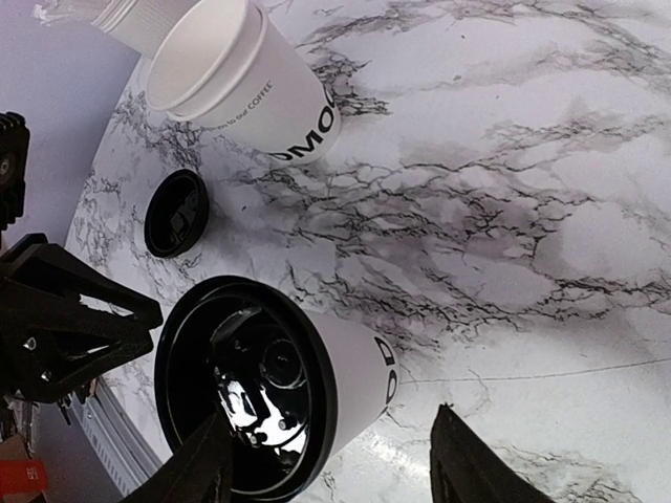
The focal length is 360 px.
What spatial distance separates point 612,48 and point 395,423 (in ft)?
0.946

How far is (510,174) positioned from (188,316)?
0.190 metres

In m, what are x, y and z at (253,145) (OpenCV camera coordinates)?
(-0.051, -0.072, 0.241)

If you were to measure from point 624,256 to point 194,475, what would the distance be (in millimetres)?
215

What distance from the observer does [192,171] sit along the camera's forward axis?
1.069 ft

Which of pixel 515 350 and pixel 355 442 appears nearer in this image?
pixel 515 350

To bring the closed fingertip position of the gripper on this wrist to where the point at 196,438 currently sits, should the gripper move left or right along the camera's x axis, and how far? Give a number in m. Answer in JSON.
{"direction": "left", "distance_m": 0.033}

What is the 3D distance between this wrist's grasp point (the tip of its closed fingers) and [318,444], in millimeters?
16

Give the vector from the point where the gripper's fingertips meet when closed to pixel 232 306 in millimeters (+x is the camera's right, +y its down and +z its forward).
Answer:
(-37, -30, 40)

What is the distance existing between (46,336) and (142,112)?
1.444 ft

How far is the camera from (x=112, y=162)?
0.494 meters

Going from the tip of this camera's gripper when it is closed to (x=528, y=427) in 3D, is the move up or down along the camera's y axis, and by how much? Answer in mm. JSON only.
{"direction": "down", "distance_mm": 46}

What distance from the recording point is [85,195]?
0.539 metres

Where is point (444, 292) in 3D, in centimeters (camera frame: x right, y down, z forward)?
(6.9, 2.6, 20.4)

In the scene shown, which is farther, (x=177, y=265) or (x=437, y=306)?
(x=177, y=265)

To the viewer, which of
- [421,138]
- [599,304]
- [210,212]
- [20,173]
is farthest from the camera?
[210,212]

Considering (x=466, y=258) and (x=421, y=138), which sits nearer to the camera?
(x=466, y=258)

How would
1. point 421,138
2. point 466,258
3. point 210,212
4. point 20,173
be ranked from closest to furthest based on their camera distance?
point 20,173 → point 466,258 → point 421,138 → point 210,212

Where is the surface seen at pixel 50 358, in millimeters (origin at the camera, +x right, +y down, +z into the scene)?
(-139, 56, 140)

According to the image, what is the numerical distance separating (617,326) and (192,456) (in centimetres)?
20.1

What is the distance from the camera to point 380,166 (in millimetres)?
243

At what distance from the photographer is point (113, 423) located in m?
0.368

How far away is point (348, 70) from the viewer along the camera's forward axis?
10.84 inches

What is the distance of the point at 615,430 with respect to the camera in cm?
13.4

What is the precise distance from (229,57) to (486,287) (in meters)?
0.185

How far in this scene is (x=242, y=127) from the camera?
0.208 m

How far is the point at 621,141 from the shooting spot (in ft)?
0.521
